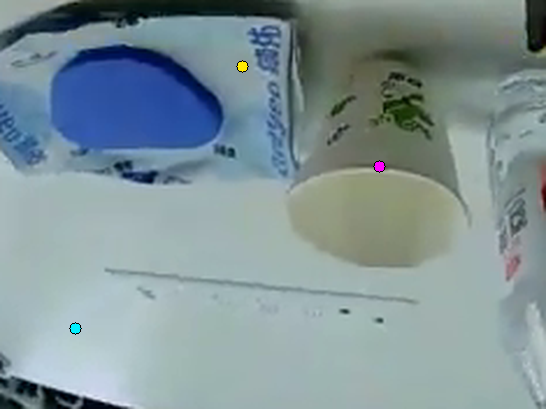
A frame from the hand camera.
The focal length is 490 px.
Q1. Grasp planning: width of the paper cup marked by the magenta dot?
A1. 6.7 cm

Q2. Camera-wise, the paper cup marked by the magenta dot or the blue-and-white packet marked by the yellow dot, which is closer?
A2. The paper cup

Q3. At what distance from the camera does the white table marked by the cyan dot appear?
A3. 65.3 cm

